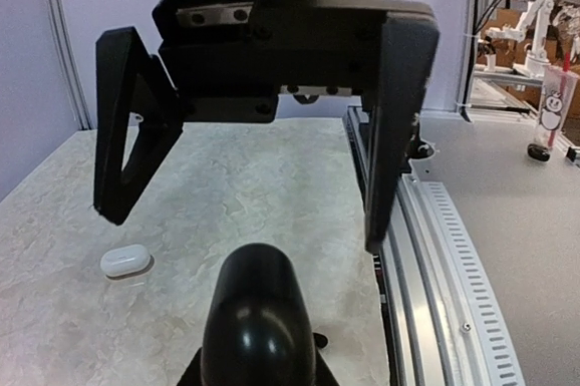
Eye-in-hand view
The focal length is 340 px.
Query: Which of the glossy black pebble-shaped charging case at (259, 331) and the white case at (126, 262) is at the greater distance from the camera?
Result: the white case
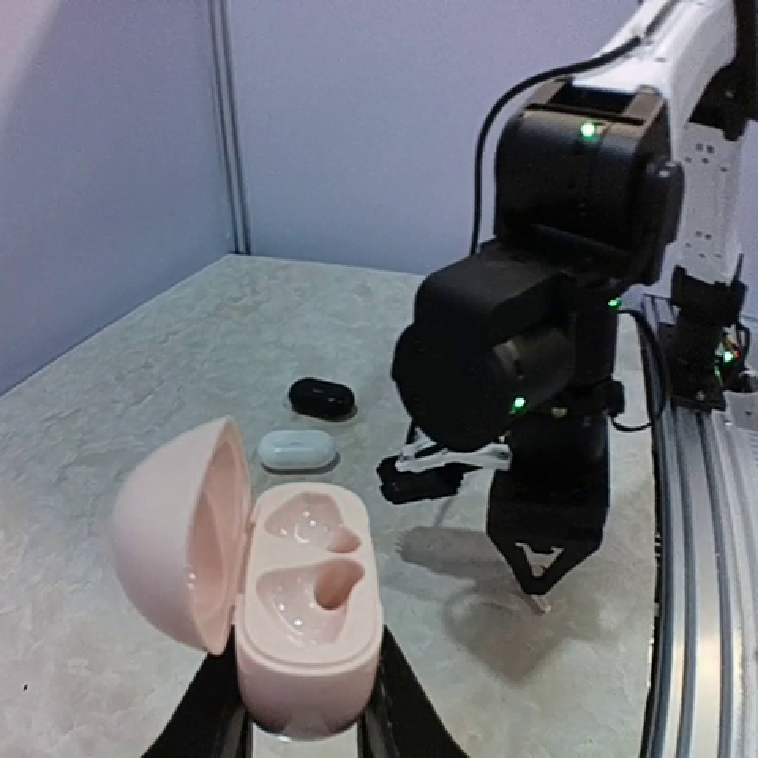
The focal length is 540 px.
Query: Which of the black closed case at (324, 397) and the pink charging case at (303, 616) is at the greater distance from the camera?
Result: the black closed case
